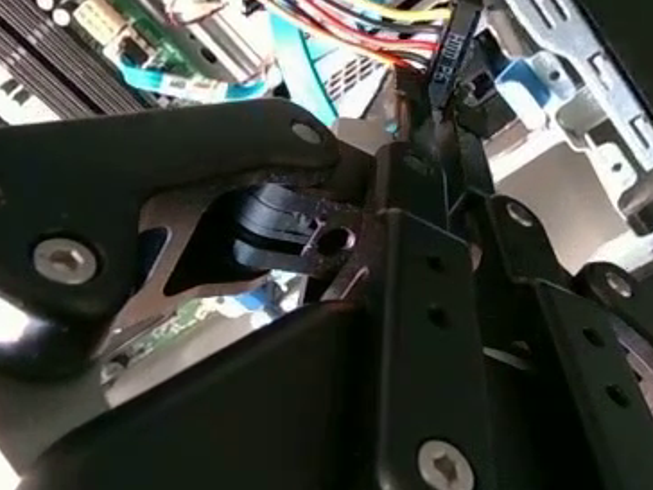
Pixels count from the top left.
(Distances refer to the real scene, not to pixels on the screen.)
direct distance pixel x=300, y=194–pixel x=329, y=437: 46 mm
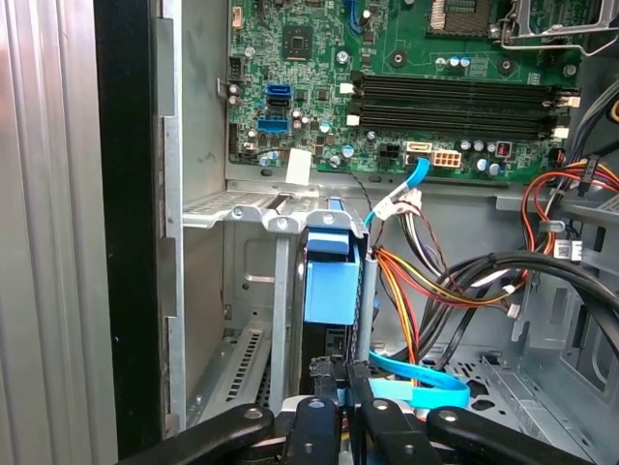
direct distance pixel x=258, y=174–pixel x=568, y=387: 264 mm
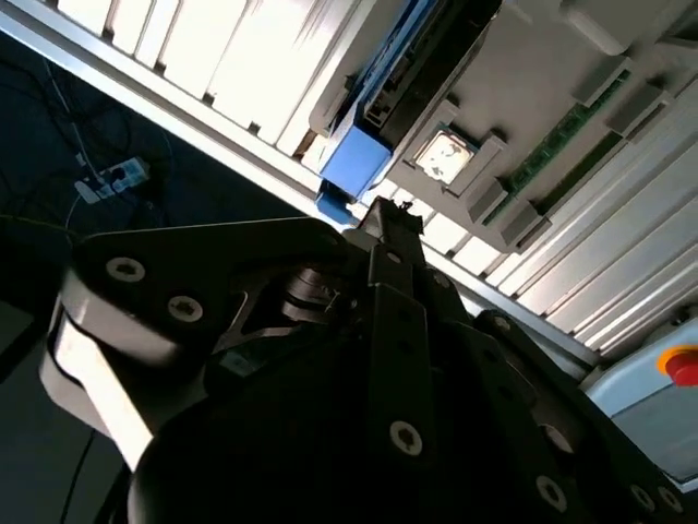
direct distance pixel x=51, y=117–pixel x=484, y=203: 1280 mm
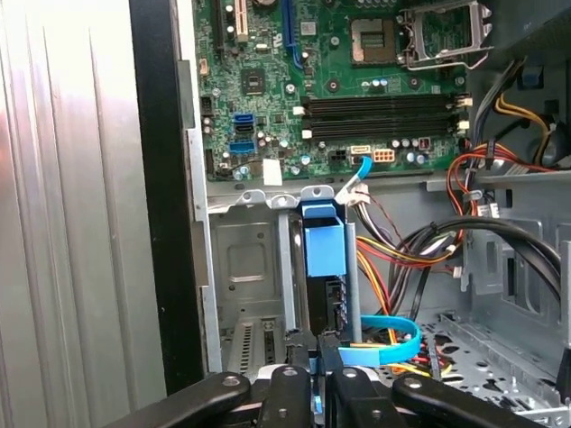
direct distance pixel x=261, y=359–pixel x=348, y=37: 285 mm
